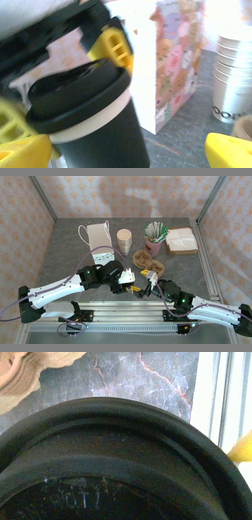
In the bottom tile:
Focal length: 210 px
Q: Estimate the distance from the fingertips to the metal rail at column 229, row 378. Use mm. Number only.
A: 256
